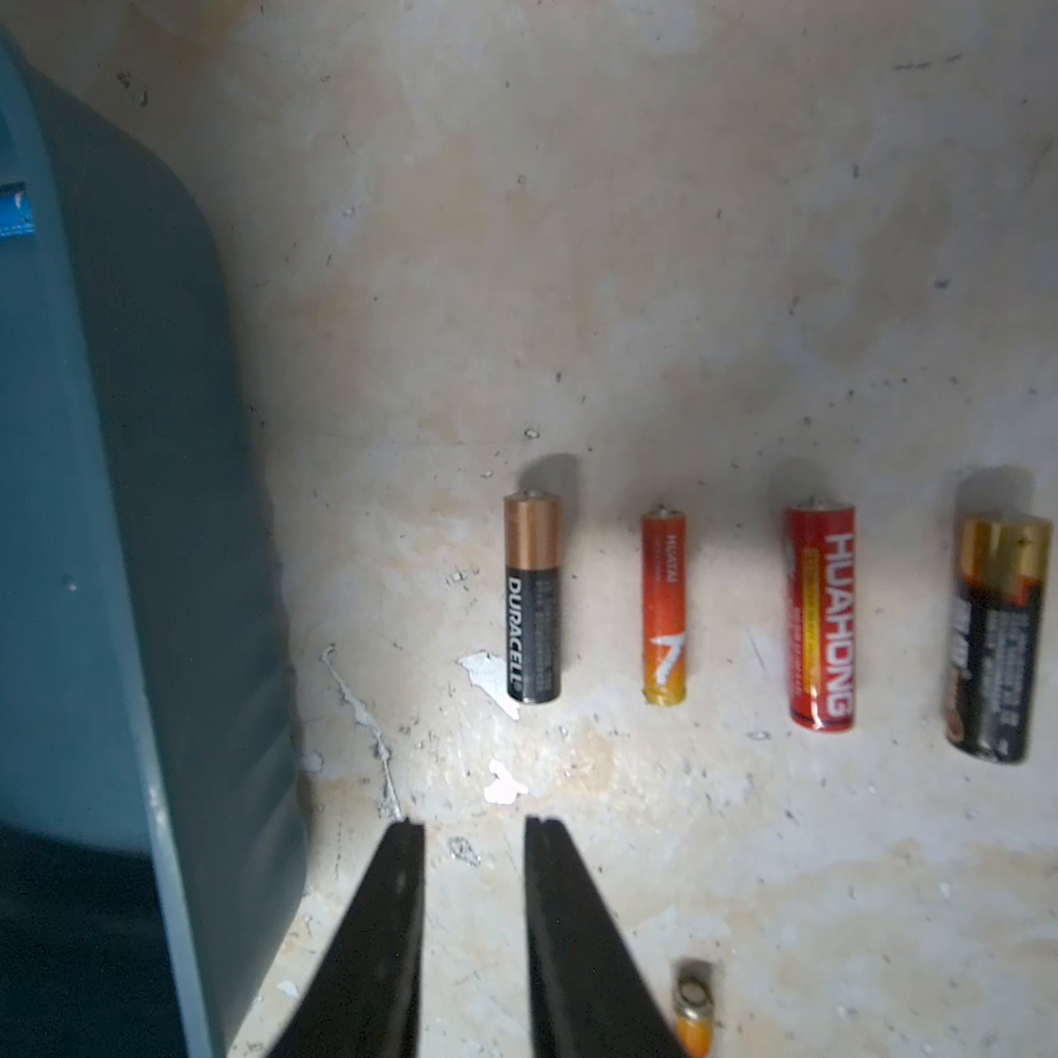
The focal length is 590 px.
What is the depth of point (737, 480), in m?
0.14
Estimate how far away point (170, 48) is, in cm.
15.3
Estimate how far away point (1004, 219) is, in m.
0.12
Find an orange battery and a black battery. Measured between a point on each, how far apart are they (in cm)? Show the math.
Orange battery: at (662, 523), depth: about 13.7 cm
Black battery: at (1003, 541), depth: about 12.1 cm
Gap across the image: about 6.4 cm
Depth gap = 13.7 - 12.1 = 1.6 cm
Straight-line distance = sqrt(gap across the image^2 + depth gap^2) = sqrt(6.4^2 + 1.6^2) = 6.6 cm
